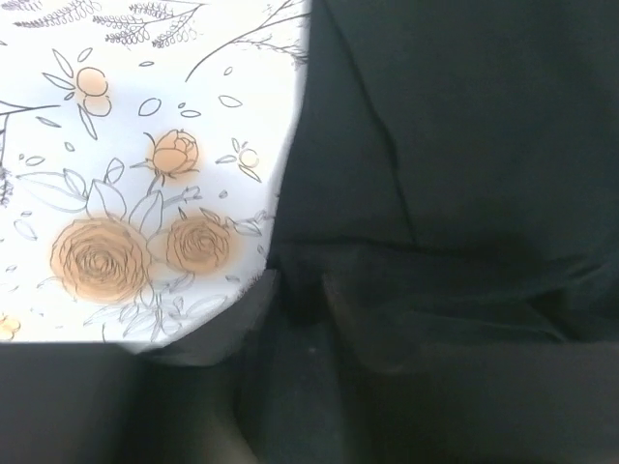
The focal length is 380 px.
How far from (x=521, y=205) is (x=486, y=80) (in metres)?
0.058

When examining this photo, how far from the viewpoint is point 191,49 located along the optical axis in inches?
5.57

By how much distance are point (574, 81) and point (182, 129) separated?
0.166m

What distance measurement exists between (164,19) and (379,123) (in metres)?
0.090

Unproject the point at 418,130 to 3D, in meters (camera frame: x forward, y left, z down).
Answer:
(0.158, -0.049, -0.044)

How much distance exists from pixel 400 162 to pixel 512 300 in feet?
0.311

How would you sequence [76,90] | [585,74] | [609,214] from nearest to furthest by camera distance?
[76,90]
[585,74]
[609,214]

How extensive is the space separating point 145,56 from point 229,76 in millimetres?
31

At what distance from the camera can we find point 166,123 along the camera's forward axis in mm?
148

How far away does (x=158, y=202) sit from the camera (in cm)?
15.7

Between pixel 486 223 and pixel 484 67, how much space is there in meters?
0.067

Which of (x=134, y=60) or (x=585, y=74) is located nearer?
(x=134, y=60)

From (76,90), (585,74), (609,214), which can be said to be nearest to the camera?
(76,90)

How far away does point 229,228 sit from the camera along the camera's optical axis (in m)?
0.165

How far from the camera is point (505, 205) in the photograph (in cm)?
17.1

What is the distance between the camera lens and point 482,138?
0.162m

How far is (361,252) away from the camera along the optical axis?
16.6 cm

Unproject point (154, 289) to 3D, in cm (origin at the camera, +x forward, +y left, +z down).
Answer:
(16.8, 6.5, 2.4)

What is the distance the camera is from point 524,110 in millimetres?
161

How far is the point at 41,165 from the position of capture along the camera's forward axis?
5.69 inches

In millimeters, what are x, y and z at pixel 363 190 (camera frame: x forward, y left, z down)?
(161, -26, -19)

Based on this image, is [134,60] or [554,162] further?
[554,162]

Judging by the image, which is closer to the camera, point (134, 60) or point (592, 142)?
point (134, 60)
